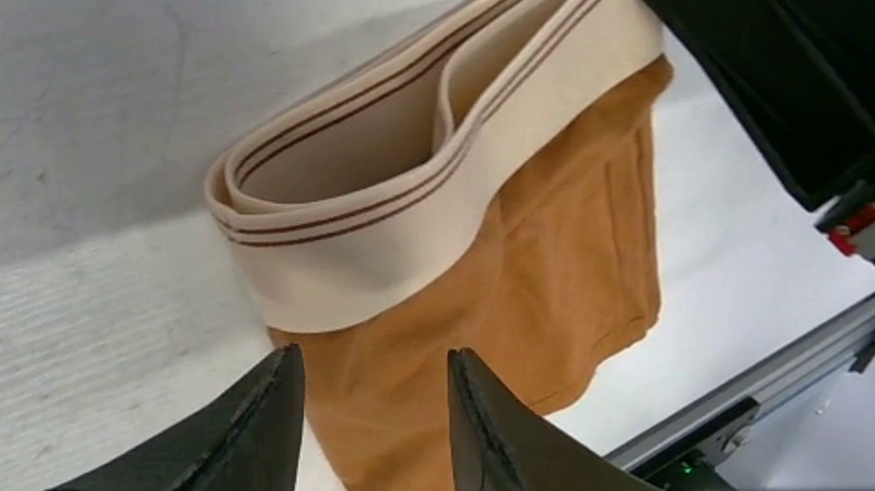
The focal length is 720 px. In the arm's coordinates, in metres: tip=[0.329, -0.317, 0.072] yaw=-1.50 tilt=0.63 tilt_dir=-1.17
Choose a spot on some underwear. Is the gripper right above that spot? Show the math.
Underwear: at (452, 197)
Spot straight below the gripper: (260, 227)
Offset right in the picture: about 0.035 m
Offset up in the picture: about 0.016 m
Picture right, in the arm's axes = (cos(yaw), sin(yaw)) = (cos(-1.50), sin(-1.50)) = (0.071, -0.997)
Picture up, in the arm's axes = (-sin(yaw), cos(yaw)) = (0.997, 0.071)
Move = offset right * picture right + offset up * picture up = 0.035 * (0.071, -0.997) + 0.016 * (0.997, 0.071) = (0.018, -0.034) m
Target = tip + move = (0.329, -0.317) + (0.018, -0.034) = (0.347, -0.351) m
Length of the move = sqrt(0.018^2 + (-0.034)^2) = 0.038 m
Lined up (within 0.02 m)? 0.038 >= 0.02, so no
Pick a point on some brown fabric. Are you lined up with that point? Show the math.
Brown fabric: at (553, 288)
Spot straight below the gripper: (260, 227)
Offset right in the picture: about 0.106 m
Offset up in the picture: about -0.064 m
Picture right, in the arm's axes = (cos(yaw), sin(yaw)) = (cos(-1.50), sin(-1.50)) = (0.071, -0.997)
Picture up, in the arm's axes = (-sin(yaw), cos(yaw)) = (0.997, 0.071)
Move = offset right * picture right + offset up * picture up = 0.106 * (0.071, -0.997) + (-0.064) * (0.997, 0.071) = (-0.056, -0.110) m
Target = tip + move = (0.329, -0.317) + (-0.056, -0.110) = (0.273, -0.427) m
Length of the move = sqrt((-0.056)^2 + (-0.110)^2) = 0.123 m
Lined up (within 0.02 m)? 0.123 >= 0.02, so no
